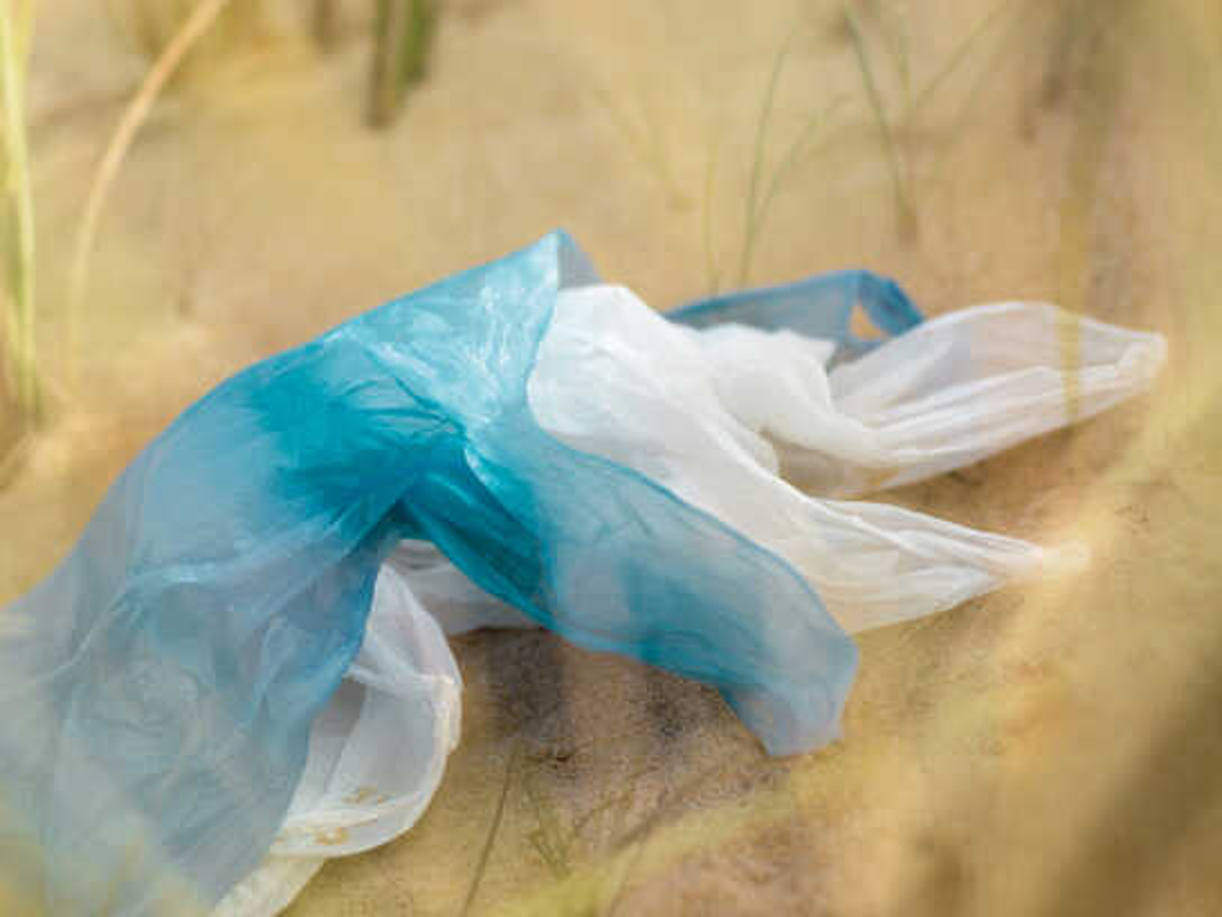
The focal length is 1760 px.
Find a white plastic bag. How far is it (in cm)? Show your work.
Pixel: (928, 389)
Endpoints: (735, 412), (1162, 362)
Span in pixels = √((1162 - 735)² + (412 - 362)²) = 430 px
Real span ≈ 16.7 cm
Distance = focal length · real span / span in pixels = 1760 · 16.7 / 430 = 68.4 cm
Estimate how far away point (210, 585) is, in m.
0.59
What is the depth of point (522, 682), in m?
0.65
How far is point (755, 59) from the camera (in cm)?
97.5
